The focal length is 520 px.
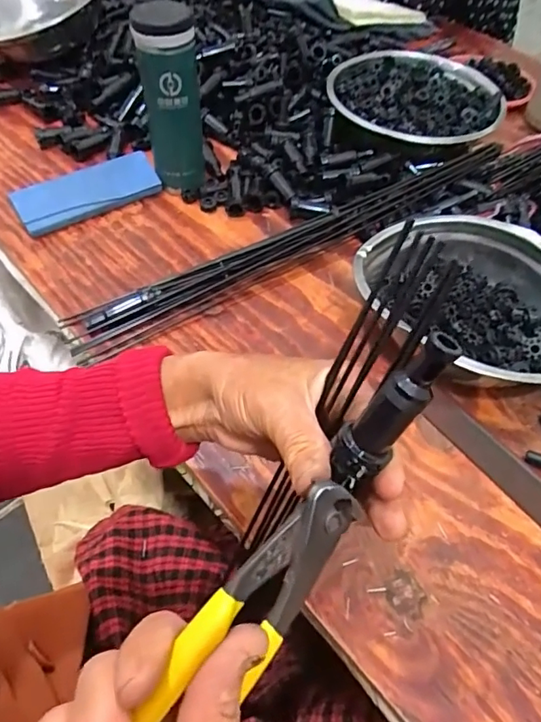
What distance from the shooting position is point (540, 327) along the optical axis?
1.602ft

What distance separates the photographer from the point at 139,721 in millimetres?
180

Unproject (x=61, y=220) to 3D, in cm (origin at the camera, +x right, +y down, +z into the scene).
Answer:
(-23.7, -15.9, 59.0)

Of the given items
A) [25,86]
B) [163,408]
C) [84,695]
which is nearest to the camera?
[84,695]

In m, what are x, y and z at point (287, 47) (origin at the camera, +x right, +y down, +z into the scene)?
(0.023, -0.426, 0.708)

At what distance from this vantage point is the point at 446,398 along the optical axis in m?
0.442

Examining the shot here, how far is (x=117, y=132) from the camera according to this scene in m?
0.705

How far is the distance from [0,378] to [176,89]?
36.3 cm

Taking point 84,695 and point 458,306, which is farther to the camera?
point 458,306

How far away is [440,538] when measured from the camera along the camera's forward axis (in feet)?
1.284

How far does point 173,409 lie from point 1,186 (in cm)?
49.1

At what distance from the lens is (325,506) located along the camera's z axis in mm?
212

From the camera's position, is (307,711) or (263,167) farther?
(263,167)

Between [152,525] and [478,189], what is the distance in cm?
52.6

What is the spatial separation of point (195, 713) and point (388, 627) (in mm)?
208

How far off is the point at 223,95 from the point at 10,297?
53.8 cm

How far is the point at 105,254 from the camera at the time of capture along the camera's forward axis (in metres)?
0.570

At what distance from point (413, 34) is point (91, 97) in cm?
56.0

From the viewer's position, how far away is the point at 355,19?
851 millimetres

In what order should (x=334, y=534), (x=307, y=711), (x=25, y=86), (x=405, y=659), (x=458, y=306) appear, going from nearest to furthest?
(x=334, y=534)
(x=405, y=659)
(x=458, y=306)
(x=307, y=711)
(x=25, y=86)

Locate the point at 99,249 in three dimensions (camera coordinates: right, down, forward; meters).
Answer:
(-0.189, -0.123, 0.576)

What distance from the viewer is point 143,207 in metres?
0.618

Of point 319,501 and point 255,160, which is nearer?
point 319,501
